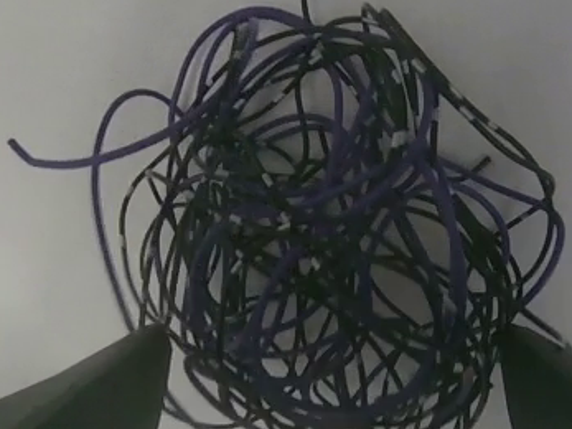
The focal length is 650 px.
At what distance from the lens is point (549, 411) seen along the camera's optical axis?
112 mm

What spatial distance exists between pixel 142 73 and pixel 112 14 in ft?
0.080

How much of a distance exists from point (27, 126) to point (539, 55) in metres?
0.189

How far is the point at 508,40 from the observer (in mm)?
186

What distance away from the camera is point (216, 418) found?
0.763ft

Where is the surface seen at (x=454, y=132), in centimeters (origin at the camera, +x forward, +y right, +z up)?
(19.4, 5.1, 2.5)

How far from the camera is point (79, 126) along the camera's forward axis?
9.77 inches

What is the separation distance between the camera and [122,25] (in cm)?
23.7

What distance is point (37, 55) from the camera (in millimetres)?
254

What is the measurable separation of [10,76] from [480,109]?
179mm

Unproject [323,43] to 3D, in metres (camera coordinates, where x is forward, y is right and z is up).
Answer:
(0.195, 0.012, 0.051)

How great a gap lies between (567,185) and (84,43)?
175mm

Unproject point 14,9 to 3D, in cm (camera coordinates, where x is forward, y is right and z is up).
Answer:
(25.6, -10.1, 7.7)

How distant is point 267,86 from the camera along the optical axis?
0.669ft

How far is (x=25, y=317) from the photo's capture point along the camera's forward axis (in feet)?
0.898

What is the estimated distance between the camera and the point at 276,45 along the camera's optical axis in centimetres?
20.6
